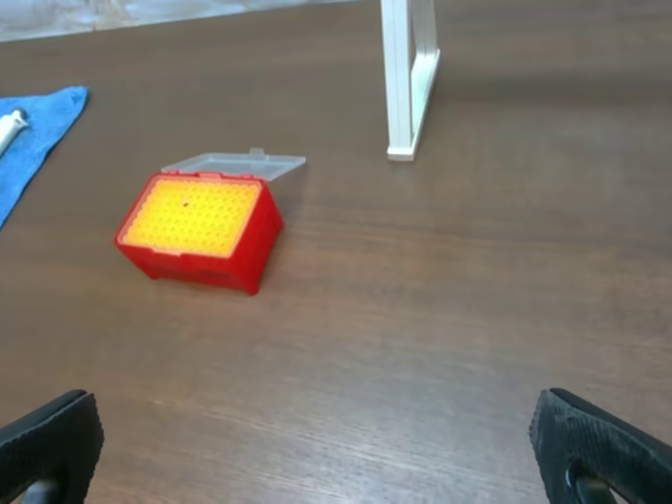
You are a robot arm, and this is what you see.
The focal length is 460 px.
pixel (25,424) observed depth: 3.0 inches
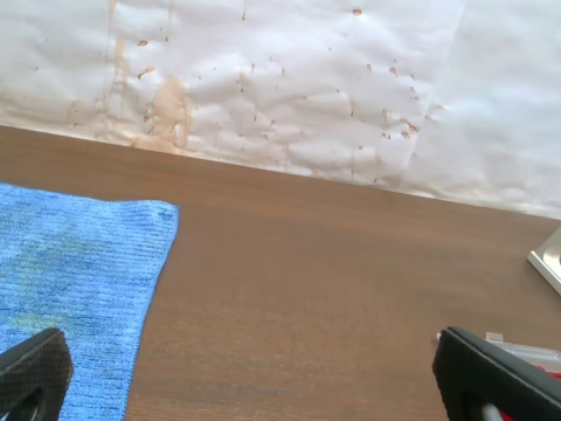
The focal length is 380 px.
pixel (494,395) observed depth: 2.9 inches
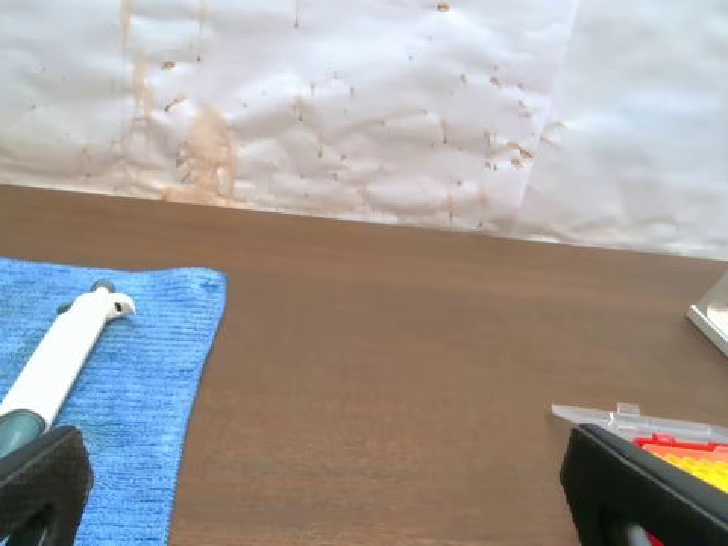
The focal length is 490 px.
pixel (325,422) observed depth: 12.8 inches
